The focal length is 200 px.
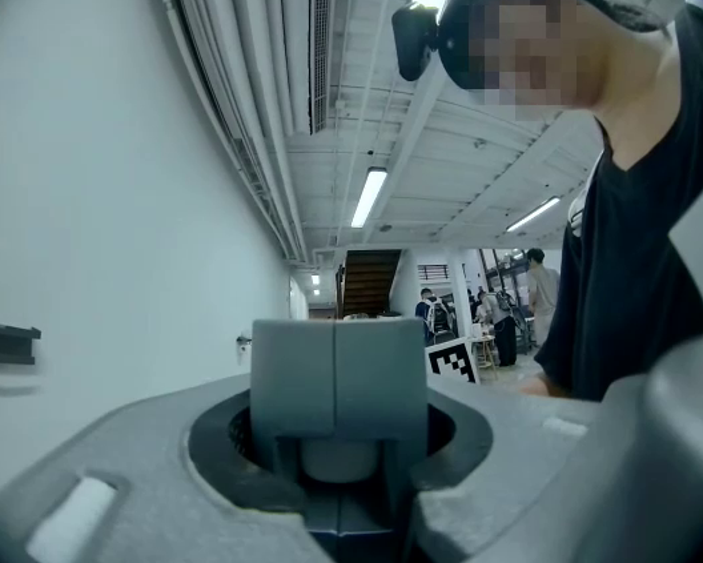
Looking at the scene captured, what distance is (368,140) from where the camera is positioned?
175.4 centimetres

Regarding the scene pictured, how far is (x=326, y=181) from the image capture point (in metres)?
2.318

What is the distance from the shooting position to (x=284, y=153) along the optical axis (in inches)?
56.79

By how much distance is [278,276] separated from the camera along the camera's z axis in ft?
11.285

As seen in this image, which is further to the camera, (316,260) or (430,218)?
(316,260)

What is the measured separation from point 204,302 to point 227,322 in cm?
36.8

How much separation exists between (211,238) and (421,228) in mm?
3474

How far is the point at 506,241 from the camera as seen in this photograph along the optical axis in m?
4.133

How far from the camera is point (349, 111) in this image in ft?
4.627

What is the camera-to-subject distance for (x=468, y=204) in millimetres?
3037

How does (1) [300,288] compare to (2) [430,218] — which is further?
(1) [300,288]

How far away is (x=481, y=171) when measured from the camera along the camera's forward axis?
2.209 meters

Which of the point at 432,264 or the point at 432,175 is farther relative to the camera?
the point at 432,264

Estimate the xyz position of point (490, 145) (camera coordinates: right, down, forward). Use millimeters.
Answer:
(1617, -1526, 1770)

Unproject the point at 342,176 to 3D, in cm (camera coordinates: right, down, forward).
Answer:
(-9.9, -127.3, 224.8)

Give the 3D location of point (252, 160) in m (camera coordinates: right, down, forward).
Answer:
(-0.886, -1.083, 1.507)

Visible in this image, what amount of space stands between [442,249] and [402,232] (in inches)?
42.21

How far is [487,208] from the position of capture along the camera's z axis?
309.7 centimetres

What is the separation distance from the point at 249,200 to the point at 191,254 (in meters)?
1.284

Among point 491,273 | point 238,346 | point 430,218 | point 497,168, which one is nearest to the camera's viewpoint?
point 238,346

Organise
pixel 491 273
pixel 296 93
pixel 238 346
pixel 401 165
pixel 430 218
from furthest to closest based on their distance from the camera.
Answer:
1. pixel 491 273
2. pixel 430 218
3. pixel 401 165
4. pixel 238 346
5. pixel 296 93

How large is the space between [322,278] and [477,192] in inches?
127.94

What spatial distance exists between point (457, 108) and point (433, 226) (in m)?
2.481
